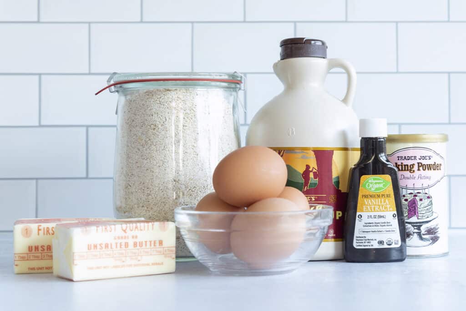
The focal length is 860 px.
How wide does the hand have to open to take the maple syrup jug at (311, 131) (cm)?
9.4
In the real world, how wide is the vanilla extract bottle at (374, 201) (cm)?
4.2
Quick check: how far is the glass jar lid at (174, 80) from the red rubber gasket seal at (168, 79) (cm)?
0.5
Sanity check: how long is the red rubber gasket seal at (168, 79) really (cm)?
12.1
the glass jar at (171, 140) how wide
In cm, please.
12.7
